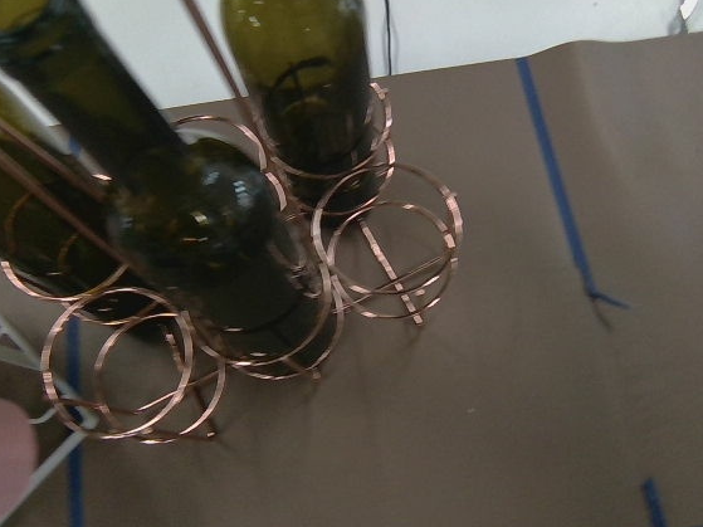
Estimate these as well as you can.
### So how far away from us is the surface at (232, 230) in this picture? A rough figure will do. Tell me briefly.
The estimated depth of the surface at (232, 230) from the camera is 24 centimeters.

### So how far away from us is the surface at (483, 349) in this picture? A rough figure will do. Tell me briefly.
The estimated depth of the surface at (483, 349) from the camera is 43 centimeters.

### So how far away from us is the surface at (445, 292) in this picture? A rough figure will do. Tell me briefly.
The estimated depth of the surface at (445, 292) from the camera is 45 centimeters.

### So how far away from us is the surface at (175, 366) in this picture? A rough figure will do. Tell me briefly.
The estimated depth of the surface at (175, 366) from the camera is 45 centimeters.

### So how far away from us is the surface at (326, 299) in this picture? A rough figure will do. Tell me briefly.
The estimated depth of the surface at (326, 299) from the camera is 37 centimeters.

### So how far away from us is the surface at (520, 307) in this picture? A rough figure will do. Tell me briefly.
The estimated depth of the surface at (520, 307) from the camera is 44 centimeters.

